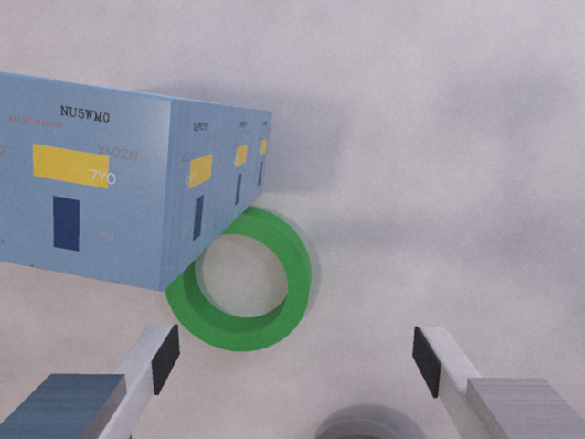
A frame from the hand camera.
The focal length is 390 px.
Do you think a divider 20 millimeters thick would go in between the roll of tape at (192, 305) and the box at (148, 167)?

No.

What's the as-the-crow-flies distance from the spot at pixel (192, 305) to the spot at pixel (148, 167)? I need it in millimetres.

197

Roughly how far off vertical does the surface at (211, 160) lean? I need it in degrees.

0

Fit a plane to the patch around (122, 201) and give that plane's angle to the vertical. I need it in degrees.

90

